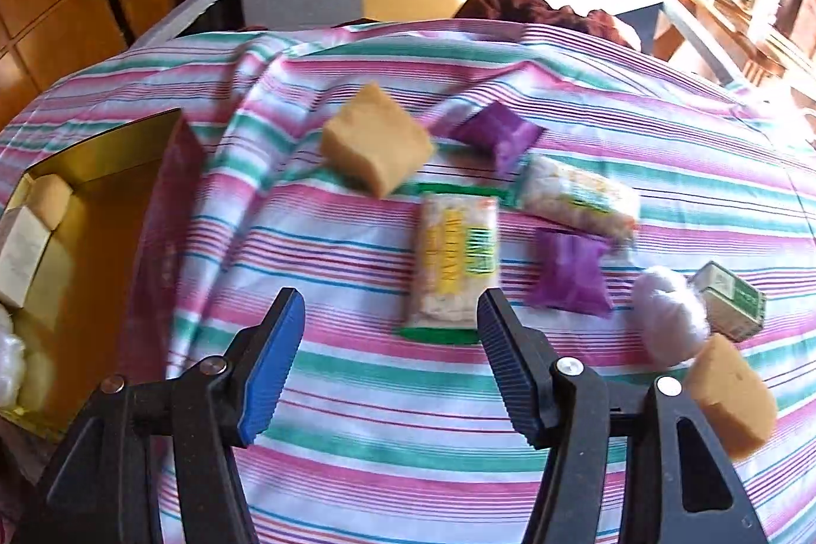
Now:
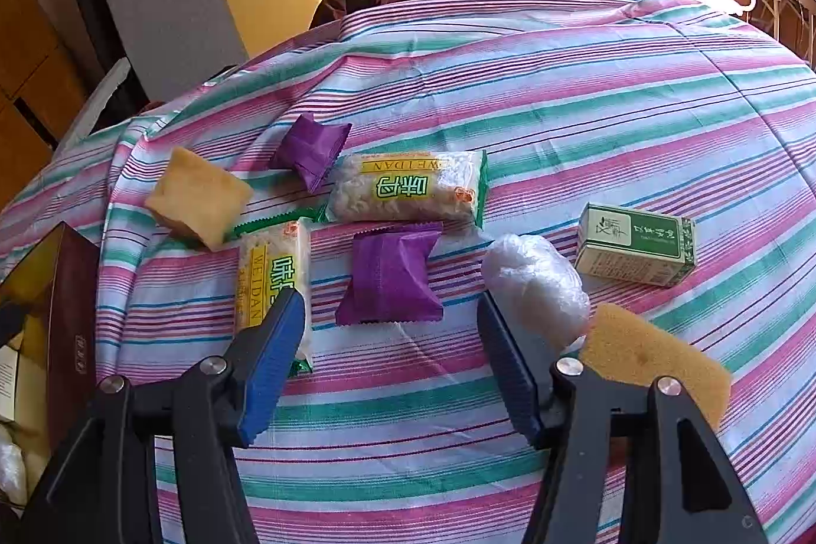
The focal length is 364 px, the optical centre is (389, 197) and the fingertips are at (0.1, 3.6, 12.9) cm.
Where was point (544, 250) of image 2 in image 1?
[685, 285]
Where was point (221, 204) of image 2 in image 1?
[410, 156]
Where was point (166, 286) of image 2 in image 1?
[311, 218]
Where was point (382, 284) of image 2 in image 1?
[577, 279]
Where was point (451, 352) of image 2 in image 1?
[599, 349]
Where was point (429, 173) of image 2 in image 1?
[608, 197]
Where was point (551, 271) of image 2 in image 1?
[691, 302]
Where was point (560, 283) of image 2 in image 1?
[695, 312]
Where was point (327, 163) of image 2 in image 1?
[517, 154]
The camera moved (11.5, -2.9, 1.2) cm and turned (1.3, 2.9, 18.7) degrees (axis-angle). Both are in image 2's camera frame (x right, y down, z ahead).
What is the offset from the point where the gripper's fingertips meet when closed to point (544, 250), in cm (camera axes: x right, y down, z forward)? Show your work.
In image 1: (685, 285)
Lens distortion: too large to triangulate
Depth ≈ 17.1 cm
Right of the camera ≈ 7.8 cm
Down from the camera ≈ 2.7 cm
From the fingertips = (right, down, depth) - fingertips = (7.8, 2.7, 17.1) - (0.1, 3.6, 12.9) = (7.7, -0.9, 4.2) cm
If I closed now, would that point be between the fingertips? no
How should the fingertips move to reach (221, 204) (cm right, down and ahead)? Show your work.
In image 1: (410, 156)
Lens distortion: too large to triangulate
Depth ≈ 24.5 cm
Right of the camera ≈ -12.3 cm
Down from the camera ≈ 0.5 cm
From the fingertips = (right, down, depth) - fingertips = (-12.3, 0.5, 24.5) - (0.1, 3.6, 12.9) = (-12.4, -3.1, 11.6) cm
If I closed now, would that point be between the fingertips? no
